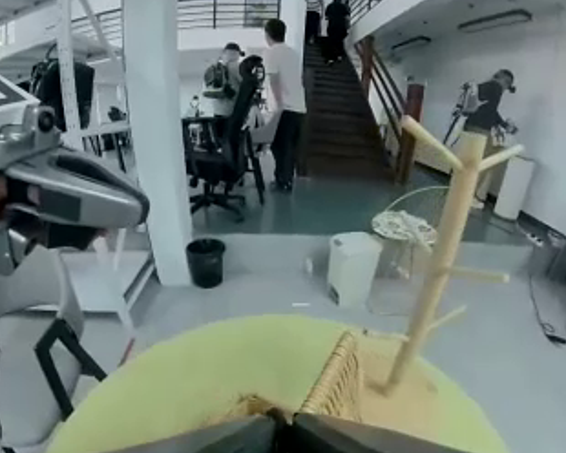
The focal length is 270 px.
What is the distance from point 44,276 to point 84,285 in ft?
3.098

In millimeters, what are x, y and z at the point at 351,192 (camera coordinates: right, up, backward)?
(746, 381, -2999)

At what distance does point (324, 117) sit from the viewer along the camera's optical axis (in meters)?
4.176

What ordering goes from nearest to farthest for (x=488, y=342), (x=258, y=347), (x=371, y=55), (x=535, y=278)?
(x=258, y=347) → (x=488, y=342) → (x=535, y=278) → (x=371, y=55)

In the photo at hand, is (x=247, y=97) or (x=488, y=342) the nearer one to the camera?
(x=488, y=342)

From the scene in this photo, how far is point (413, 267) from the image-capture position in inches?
78.66

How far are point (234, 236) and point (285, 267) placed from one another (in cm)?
44.2

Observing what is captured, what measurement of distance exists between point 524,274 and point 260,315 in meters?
2.525

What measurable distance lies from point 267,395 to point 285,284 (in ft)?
5.130

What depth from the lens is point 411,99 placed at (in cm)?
323.8

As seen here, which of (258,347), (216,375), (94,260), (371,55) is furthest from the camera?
(371,55)

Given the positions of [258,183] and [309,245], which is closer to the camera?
[309,245]

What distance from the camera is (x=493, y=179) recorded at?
3.237m

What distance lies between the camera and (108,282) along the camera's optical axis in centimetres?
126.4

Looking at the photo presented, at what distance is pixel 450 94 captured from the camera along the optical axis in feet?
13.562

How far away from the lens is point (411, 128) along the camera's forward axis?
186 mm

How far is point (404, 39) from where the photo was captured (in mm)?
4518

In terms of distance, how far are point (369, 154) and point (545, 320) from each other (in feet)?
10.091

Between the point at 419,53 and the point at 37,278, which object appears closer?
the point at 37,278

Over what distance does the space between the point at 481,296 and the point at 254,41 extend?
681.1cm

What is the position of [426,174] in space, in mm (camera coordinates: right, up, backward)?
(2379, 932, -4349)

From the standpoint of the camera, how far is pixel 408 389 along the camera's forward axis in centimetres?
32.5

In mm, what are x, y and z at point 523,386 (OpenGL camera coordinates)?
(1321, -811, -1034)
